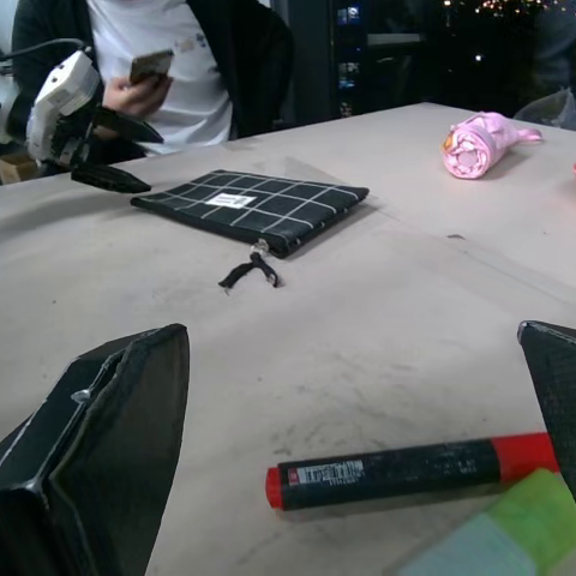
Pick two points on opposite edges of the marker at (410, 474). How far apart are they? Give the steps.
Physical size ≈ 1.7 cm
Endpoints: (407, 448), (413, 493)
Size in pixels = √((413 − 407)² + (493 − 448)²) = 45 px
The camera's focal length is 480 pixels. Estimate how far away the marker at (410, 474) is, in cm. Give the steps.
Distance = focal length × physical size / size in pixels = 480 × 1.7 / 45 = 18.1 cm
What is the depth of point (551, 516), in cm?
16.9
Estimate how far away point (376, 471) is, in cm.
19.0
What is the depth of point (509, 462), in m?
0.190
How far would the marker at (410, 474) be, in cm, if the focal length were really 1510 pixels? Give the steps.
Distance = focal length × physical size / size in pixels = 1510 × 1.7 / 45 = 57.0 cm
